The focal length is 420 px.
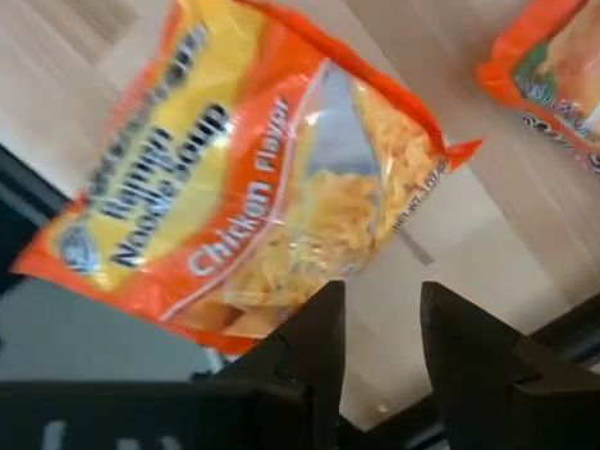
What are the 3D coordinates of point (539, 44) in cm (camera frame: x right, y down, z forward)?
(8.0, -6.1, 13.1)

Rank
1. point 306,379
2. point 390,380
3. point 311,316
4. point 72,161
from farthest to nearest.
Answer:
1. point 390,380
2. point 72,161
3. point 311,316
4. point 306,379

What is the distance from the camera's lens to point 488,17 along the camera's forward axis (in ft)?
0.48

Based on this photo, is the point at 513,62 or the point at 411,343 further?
the point at 411,343

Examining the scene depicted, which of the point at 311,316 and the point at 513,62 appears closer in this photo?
the point at 311,316

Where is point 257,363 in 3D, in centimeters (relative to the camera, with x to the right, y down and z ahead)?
(-0.6, 2.1, 6.5)

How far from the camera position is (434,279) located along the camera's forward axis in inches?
7.70

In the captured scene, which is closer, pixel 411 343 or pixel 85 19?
pixel 85 19

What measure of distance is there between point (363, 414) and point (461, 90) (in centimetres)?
18.7

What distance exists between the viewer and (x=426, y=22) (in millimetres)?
148

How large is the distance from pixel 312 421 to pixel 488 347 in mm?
31

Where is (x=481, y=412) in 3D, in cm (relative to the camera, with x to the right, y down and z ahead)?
(3.0, 3.1, 6.6)

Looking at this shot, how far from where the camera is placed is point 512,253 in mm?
186

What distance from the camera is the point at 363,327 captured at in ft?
0.69

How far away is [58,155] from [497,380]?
18.2cm

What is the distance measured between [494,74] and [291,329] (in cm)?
11.6

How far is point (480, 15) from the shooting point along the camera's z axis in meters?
0.14

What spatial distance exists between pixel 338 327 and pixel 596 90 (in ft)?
0.39

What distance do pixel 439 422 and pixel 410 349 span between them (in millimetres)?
46

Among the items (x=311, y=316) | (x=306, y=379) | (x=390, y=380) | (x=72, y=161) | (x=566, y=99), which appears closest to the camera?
(x=306, y=379)

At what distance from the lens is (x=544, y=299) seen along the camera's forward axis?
0.640ft

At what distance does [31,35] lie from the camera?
0.16 m

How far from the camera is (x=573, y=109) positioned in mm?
130
